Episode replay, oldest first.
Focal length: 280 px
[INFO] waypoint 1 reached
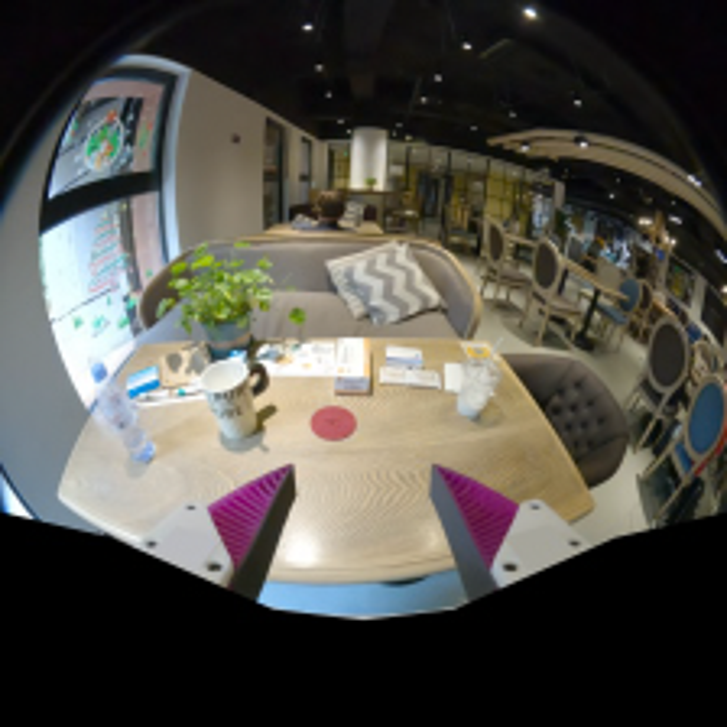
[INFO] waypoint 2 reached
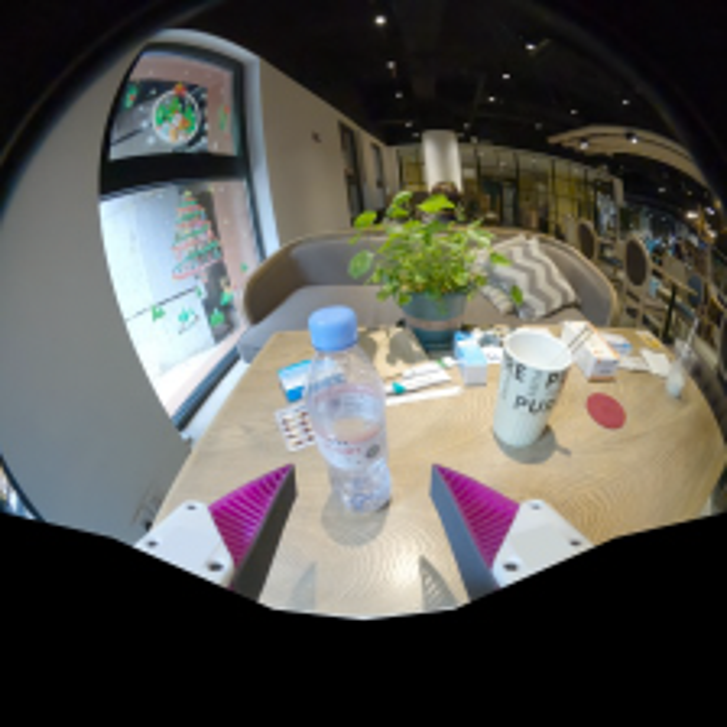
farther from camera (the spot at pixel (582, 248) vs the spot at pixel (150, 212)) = The spot at pixel (582, 248)
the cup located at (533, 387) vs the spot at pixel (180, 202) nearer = The cup located at (533, 387)
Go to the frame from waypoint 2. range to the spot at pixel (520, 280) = 113.6 cm
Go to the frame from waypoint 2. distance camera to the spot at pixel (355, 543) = 24.8 cm
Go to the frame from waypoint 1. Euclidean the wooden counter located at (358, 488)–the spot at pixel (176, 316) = 141.4 cm
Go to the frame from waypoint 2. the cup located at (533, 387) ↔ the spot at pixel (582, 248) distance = 324.3 cm
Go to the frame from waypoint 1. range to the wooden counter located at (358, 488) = 43.1 cm
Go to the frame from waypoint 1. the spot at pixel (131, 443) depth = 36.2 cm
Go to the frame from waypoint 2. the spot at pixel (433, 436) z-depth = 36.6 cm
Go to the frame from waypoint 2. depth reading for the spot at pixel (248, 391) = 49.8 cm
